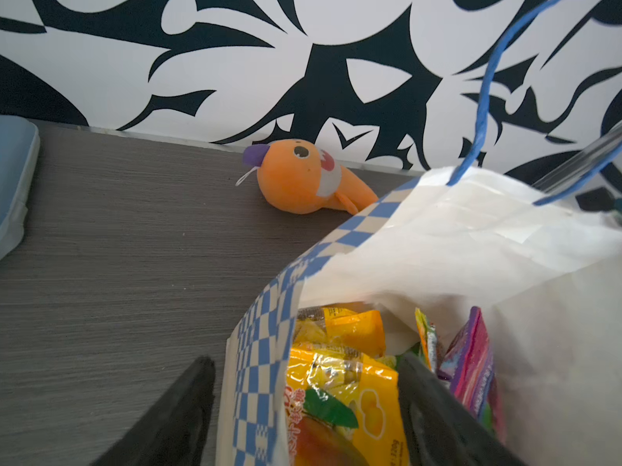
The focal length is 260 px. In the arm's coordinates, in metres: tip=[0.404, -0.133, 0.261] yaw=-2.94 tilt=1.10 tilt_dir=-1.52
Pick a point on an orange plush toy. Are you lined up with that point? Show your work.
Orange plush toy: pixel (306, 181)
Going straight down, the gripper lands at: (240, 404)
Offset right in the image ≈ 0.047 m
Offset up in the image ≈ 0.230 m
Image right, in the arm's axes = (cos(yaw), sin(yaw)) = (cos(-2.94), sin(-2.94)) = (-0.980, -0.200)
Image up, in the arm's axes = (-sin(yaw), cos(yaw)) = (0.200, -0.980)
Move = offset right × image right + offset up × image up = 0.047 × (-0.980, -0.200) + 0.230 × (0.200, -0.980) = (0.000, -0.235) m
Target = tip + move = (0.404, -0.133) + (0.000, -0.235) = (0.404, -0.368) m
Length of the move = √(0.000² + (-0.235)²) = 0.235 m
Lined up (within 0.02 m)? 0.235 ≥ 0.02, so no
